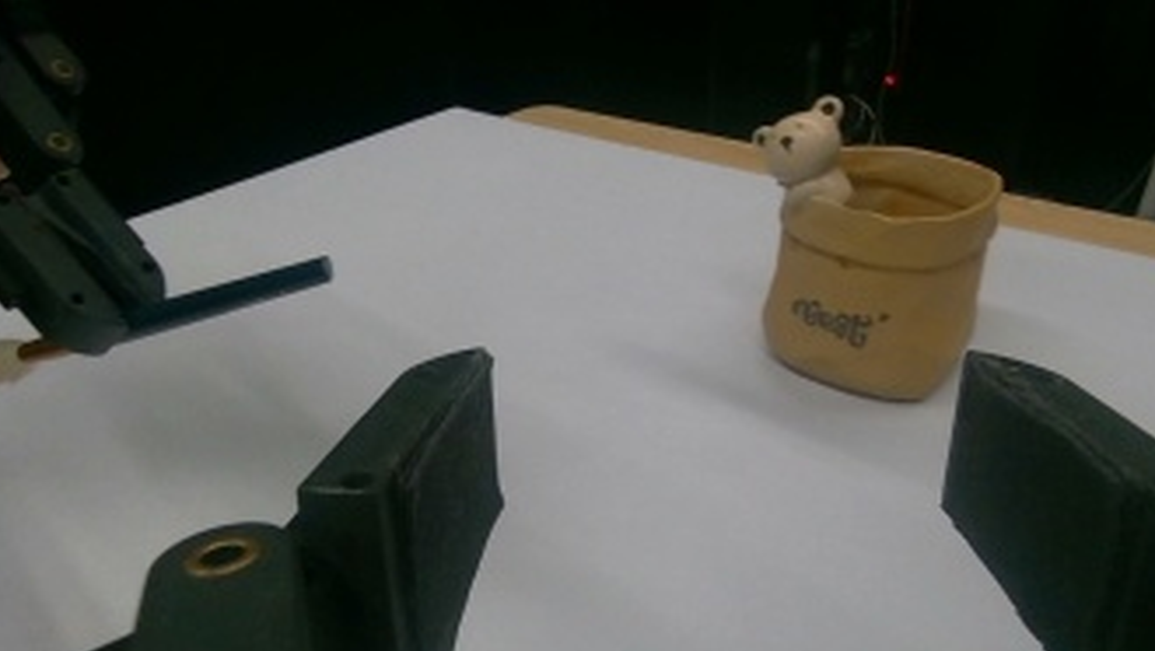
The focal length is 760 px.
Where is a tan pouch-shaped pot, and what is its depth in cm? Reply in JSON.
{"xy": [880, 278], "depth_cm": 26.5}
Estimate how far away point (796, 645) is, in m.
0.21
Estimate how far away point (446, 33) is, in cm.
93.5
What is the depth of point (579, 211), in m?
0.47
